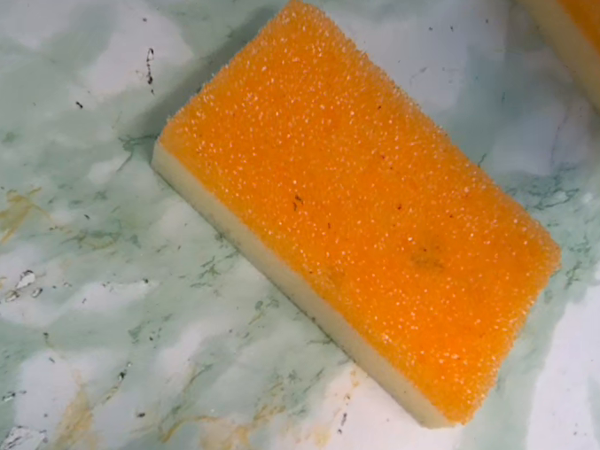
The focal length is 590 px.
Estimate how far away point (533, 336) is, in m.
0.206
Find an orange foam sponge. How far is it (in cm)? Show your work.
Pixel: (302, 153)
Edge pixels: (220, 72), (506, 353)
Apparent size = √((506 - 220)² + (353 - 72)²) = 401 px
True size ≈ 11.4 cm
Distance = focal length · true size / apparent size = 590 · 11.4 / 401 = 16.8 cm
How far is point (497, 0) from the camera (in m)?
0.240
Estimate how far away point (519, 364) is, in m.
0.202
